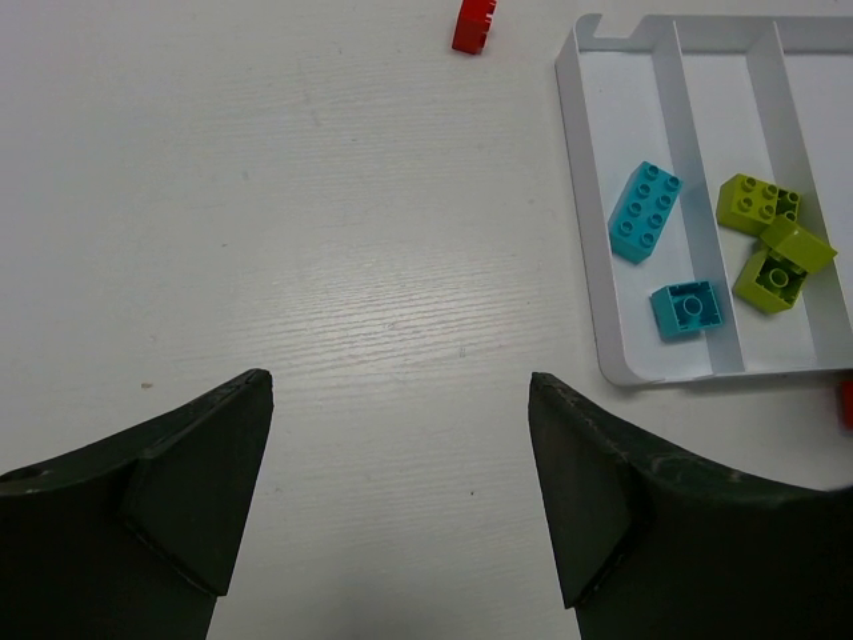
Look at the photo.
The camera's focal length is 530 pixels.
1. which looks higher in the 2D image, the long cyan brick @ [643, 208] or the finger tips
The long cyan brick @ [643, 208].
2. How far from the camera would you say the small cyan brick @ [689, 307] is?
349 mm.
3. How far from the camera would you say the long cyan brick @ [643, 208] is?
350 mm.
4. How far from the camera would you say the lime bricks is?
354 mm.
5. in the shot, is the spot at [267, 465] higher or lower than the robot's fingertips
Lower.
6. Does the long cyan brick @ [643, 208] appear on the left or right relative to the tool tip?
Right.
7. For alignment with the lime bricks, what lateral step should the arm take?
Right: 248 mm.
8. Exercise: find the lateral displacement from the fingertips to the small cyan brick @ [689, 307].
Right: 188 mm.
